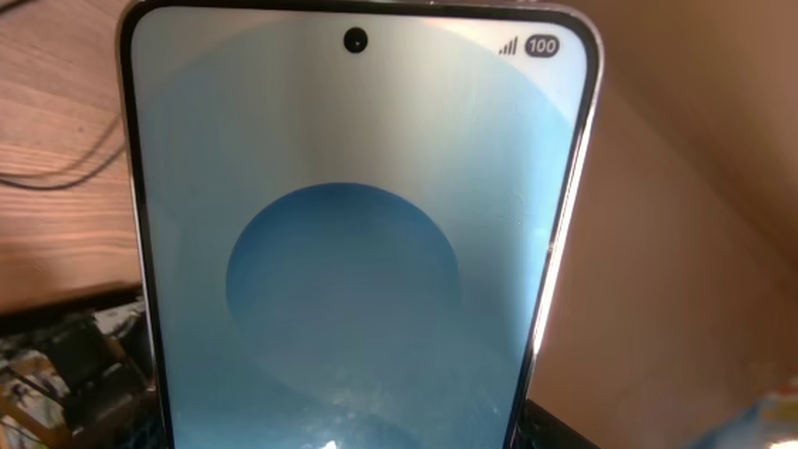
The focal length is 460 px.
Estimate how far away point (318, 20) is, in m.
0.064
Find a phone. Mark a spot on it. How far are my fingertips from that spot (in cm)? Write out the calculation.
Where the fingertips would meet: pixel (340, 419), depth ≈ 9.5 cm
Phone: pixel (359, 132), depth ≈ 6.9 cm
Ahead = object depth − fingertip depth = 6.9 − 9.5 = -2.6 cm
Right of the fingertips ≈ 0.3 cm
Down from the fingertips ≈ -5.2 cm
Total distance = √(ahead² + right² + down²) = √((-2.6)² + 0.3² + (-5.2)²) = 5.8 cm
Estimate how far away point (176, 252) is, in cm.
7.7
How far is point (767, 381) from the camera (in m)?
0.799
